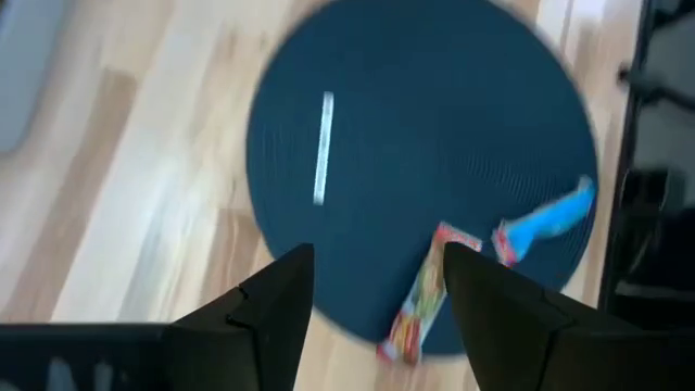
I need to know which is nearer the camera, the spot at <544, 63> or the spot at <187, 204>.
spot at <187, 204>
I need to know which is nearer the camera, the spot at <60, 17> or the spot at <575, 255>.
spot at <60, 17>
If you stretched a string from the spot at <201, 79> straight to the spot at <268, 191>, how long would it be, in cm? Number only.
11.4
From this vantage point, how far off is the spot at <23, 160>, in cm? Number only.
26.9
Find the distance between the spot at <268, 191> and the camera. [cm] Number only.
30.7
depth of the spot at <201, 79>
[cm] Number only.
30.6
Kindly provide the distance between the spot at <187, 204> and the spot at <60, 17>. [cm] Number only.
18.1
